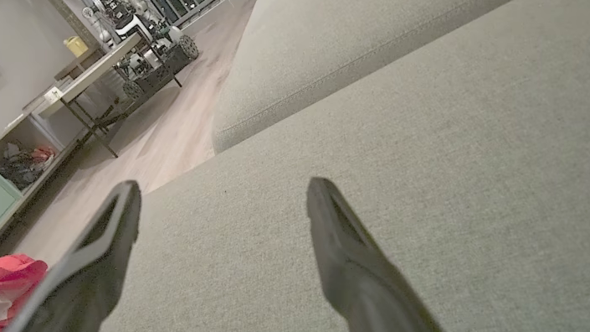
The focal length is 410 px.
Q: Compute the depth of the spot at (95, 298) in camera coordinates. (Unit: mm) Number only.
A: 82
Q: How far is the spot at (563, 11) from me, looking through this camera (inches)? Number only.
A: 14.3
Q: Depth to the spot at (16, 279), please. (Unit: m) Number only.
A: 0.390
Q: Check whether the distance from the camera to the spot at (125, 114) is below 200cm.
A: nope
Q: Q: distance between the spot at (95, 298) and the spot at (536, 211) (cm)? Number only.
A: 22.7
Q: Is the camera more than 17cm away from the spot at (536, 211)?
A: yep
